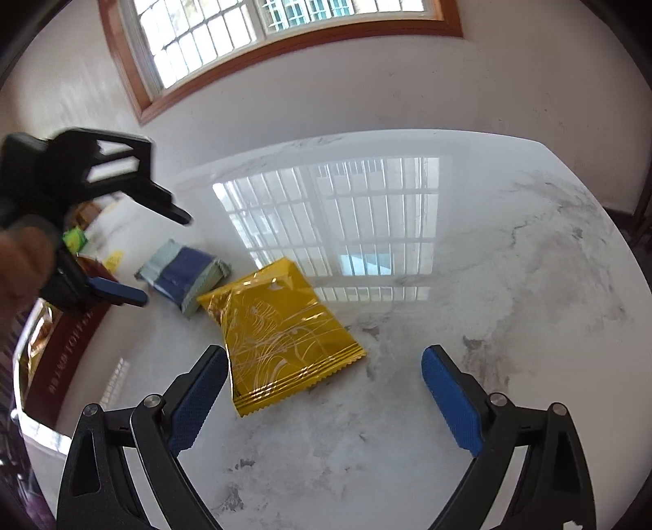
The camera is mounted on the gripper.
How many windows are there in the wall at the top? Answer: One
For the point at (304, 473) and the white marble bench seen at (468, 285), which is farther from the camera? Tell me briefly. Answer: The white marble bench seen at (468, 285) is the farther one.
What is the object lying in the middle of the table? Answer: A shiny gold packet
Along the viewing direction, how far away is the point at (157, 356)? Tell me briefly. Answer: About 15.6 centimeters.
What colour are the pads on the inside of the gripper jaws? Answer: Blue
